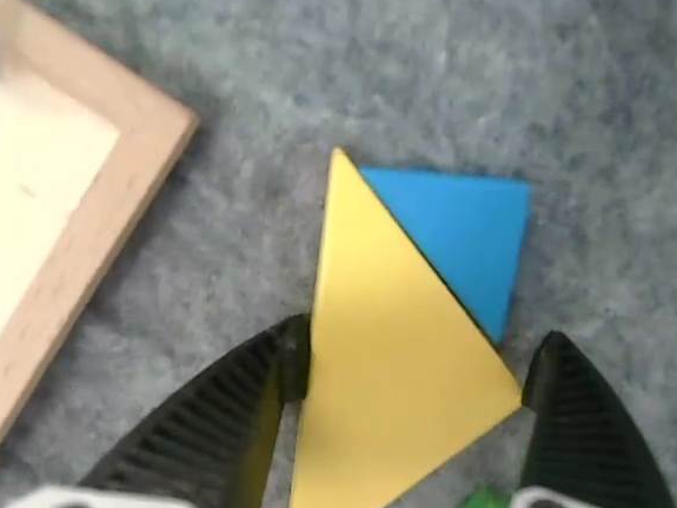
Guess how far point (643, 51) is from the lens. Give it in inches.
around 9.5 in

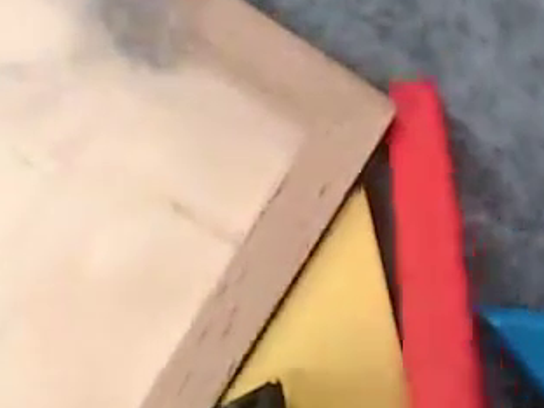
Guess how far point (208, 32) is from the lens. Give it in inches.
around 11.6 in

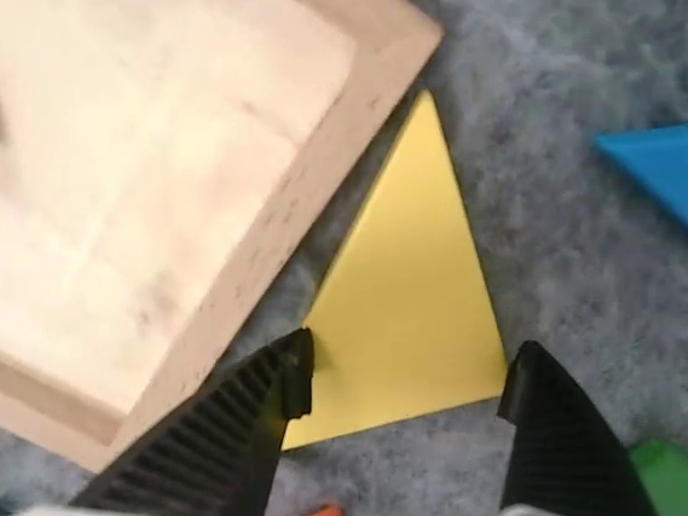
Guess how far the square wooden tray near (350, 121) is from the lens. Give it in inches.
around 11.0 in

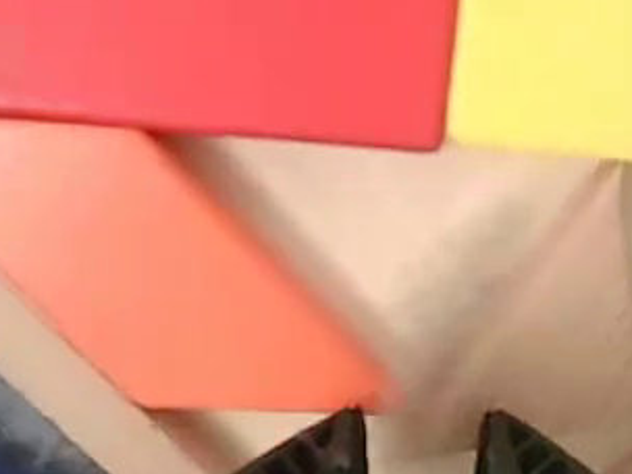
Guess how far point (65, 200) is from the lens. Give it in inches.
around 4.8 in

